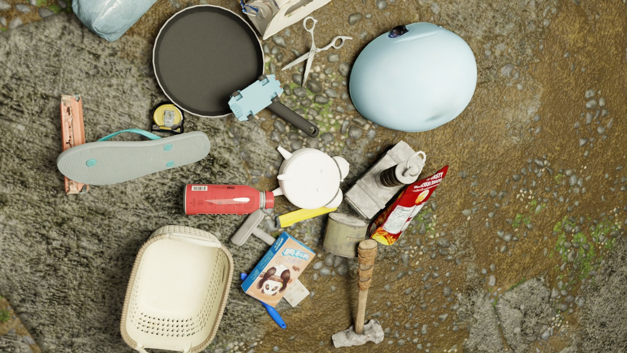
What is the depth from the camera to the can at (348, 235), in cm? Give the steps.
Edge pixels: (349, 215), (340, 256)
Real span parallel to the image plane ≈ 9.3 cm
Apparent span = √((349 − 340)² + (256 − 215)²) = 42 px
Focal length ≈ 450 px
Distance = focal length × real span / apparent span = 450 × 9.3 / 42 = 99.6 cm
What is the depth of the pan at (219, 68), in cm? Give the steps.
Edge pixels: (163, 25), (318, 133)
Real span parallel to the image plane ≈ 37.1 cm
Apparent span = √((318 − 163)² + (133 − 25)²) = 189 px
Distance = focal length × real span / apparent span = 450 × 37.1 / 189 = 88.3 cm
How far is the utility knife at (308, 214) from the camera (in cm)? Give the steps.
Edge pixels: (276, 227), (337, 207)
Real span parallel to the image plane ≈ 14.2 cm
Apparent span = √((337 − 276)² + (227 − 207)²) = 64 px
Distance = focal length × real span / apparent span = 450 × 14.2 / 64 = 99.8 cm
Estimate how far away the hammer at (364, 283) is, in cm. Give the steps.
Edge pixels: (368, 239), (375, 343)
Real span parallel to the image plane ≈ 23.6 cm
Apparent span = √((375 − 368)² + (343 − 239)²) = 104 px
Distance = focal length × real span / apparent span = 450 × 23.6 / 104 = 102.1 cm
